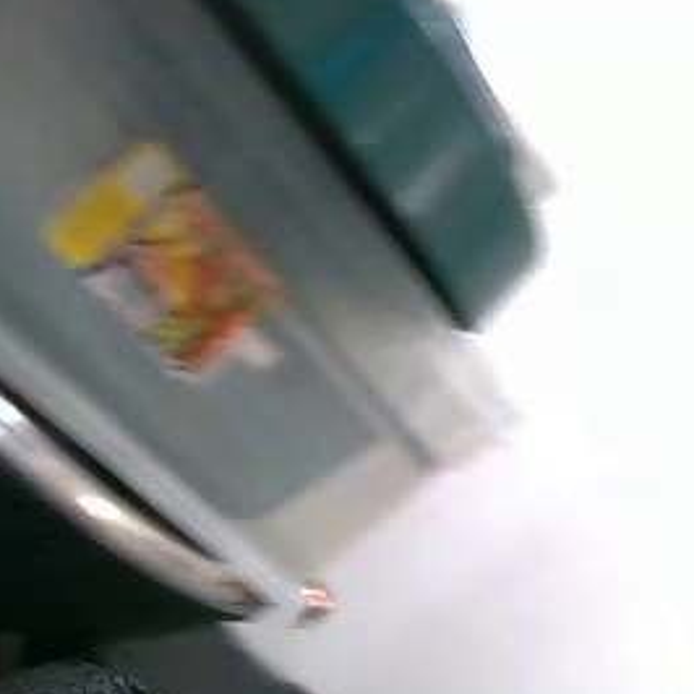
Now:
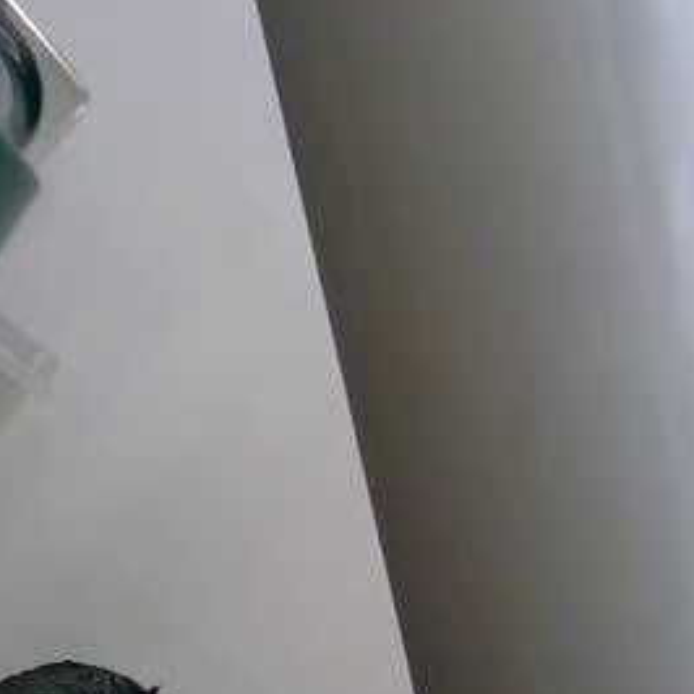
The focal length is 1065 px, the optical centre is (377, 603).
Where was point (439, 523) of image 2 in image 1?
moved
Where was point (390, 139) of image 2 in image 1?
out of view
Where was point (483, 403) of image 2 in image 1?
out of view
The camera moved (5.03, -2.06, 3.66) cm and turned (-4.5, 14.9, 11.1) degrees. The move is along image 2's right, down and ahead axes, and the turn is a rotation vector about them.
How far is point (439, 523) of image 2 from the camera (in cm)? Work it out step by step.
In image 1: it moved, so can't triangulate
Depth ≈ 8.6 cm
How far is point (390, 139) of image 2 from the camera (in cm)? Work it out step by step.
In image 1: out of view, so can't triangulate
Depth ≈ 8.2 cm
